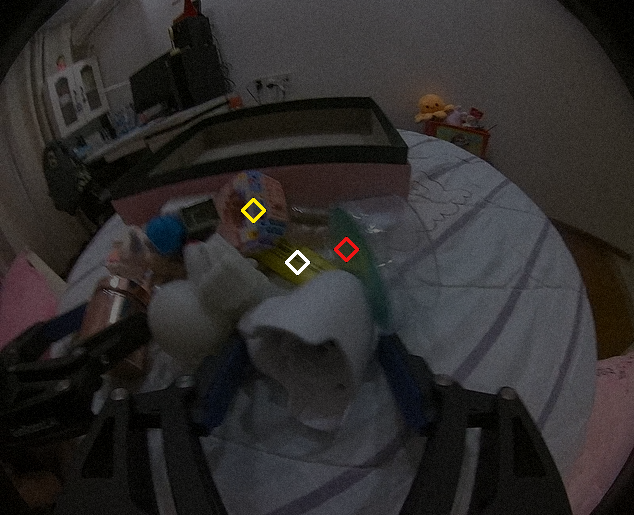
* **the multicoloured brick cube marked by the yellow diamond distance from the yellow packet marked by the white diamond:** 4.0 cm
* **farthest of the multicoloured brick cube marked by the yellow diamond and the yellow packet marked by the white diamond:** the yellow packet
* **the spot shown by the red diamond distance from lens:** 11.8 cm
